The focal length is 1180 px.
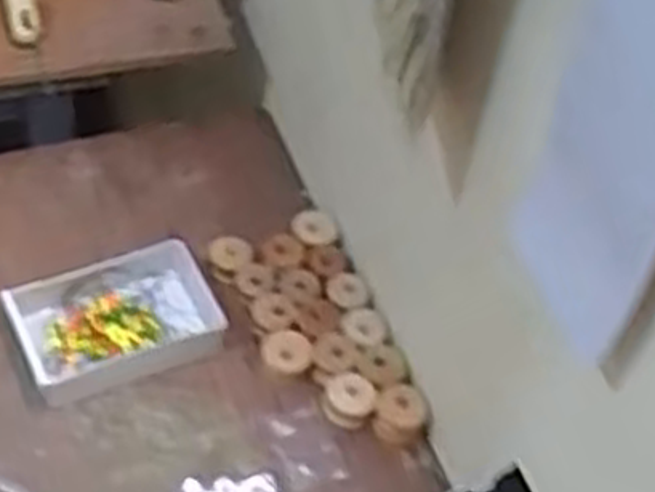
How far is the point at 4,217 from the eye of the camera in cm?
90.2

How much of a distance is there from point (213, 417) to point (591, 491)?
0.266 metres

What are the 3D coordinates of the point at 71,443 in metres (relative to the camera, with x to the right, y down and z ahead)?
(-0.174, 0.134, 0.789)

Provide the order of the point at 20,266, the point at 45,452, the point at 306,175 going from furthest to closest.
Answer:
1. the point at 306,175
2. the point at 20,266
3. the point at 45,452

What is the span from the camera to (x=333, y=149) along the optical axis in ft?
3.114

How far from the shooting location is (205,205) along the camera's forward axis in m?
0.952

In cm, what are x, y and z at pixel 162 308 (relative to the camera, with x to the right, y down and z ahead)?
(-12.3, 4.6, 87.5)

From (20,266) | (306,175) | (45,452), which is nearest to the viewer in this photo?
(45,452)

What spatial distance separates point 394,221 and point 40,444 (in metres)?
0.299

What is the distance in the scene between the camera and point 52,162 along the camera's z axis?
3.099ft

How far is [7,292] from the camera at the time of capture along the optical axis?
0.805m

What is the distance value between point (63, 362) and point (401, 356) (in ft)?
0.785

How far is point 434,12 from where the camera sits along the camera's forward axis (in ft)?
1.990

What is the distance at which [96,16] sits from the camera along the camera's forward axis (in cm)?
94.7

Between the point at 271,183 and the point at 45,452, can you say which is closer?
the point at 45,452

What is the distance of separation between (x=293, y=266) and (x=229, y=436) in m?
0.146

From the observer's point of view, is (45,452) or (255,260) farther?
(255,260)

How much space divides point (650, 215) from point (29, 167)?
1.855 feet

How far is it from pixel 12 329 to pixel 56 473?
0.107 metres

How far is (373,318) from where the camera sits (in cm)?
86.6

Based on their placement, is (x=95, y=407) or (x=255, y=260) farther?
(x=255, y=260)

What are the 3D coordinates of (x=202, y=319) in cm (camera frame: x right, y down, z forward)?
(-9.2, 5.4, 87.1)

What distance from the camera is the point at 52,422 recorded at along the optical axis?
31.20 inches
